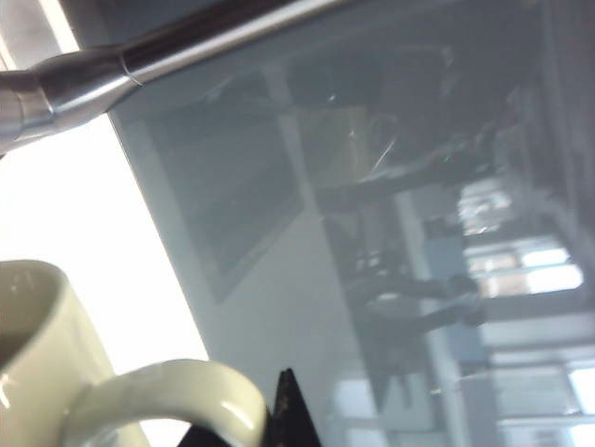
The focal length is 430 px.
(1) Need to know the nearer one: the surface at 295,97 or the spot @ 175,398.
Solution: spot @ 175,398
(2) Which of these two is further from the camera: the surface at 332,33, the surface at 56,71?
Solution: surface at 332,33
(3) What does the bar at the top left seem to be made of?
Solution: It seems to be made of shiny metal.
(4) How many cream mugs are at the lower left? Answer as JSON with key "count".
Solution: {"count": 1}
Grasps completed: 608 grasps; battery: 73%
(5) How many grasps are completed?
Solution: 608 grasps have been completed.
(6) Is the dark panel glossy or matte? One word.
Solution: Glossy
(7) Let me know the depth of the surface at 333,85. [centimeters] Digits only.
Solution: 29.5
